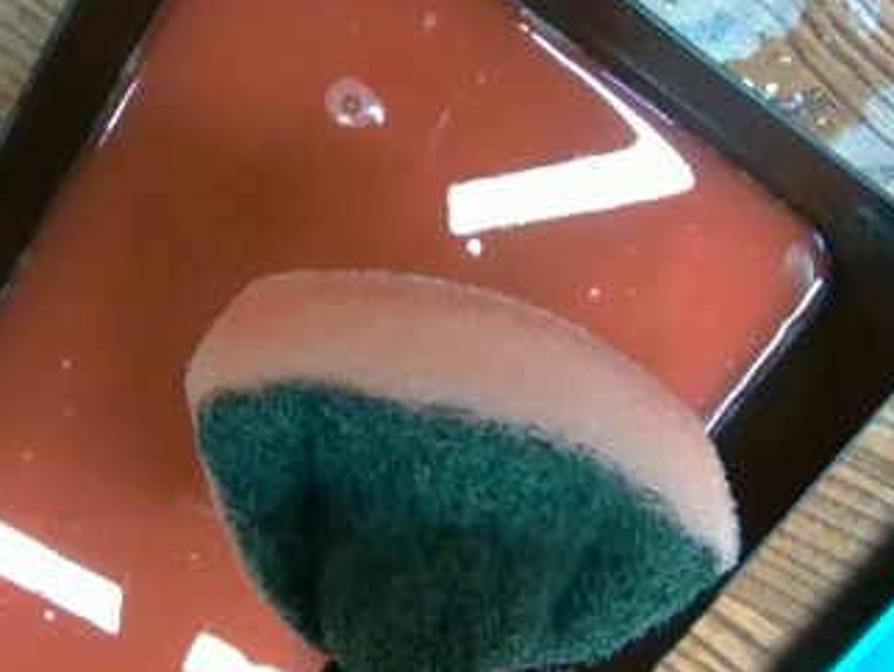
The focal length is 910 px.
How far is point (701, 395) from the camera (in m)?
0.235
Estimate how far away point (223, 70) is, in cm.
20.5
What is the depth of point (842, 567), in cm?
25.9
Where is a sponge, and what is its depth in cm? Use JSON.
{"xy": [467, 476], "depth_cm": 7.7}
